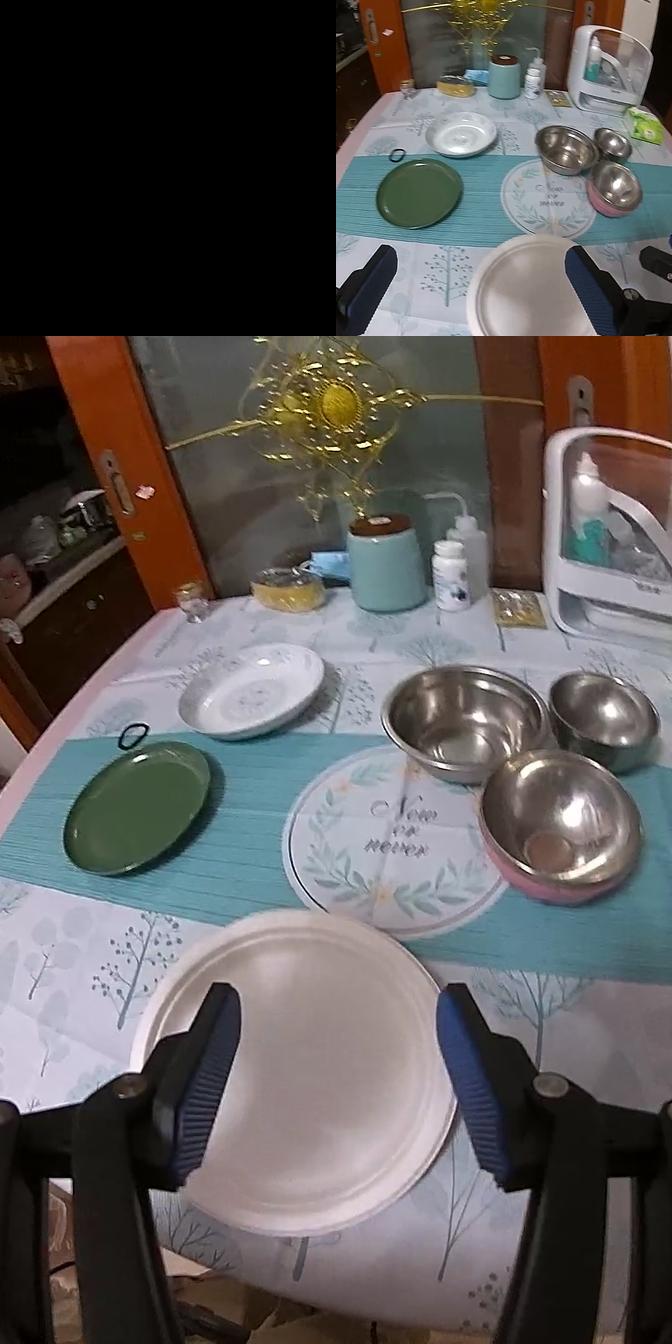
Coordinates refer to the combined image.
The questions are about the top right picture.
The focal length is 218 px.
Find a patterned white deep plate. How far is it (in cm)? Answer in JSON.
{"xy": [461, 133], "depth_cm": 54.5}
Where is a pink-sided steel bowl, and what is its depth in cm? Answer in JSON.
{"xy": [614, 188], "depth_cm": 38.1}
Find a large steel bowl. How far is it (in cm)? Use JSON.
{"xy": [567, 150], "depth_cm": 49.3}
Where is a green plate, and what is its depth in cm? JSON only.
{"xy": [419, 192], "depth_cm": 42.8}
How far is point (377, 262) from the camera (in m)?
0.090
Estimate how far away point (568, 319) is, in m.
0.268
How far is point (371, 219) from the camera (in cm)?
39.4
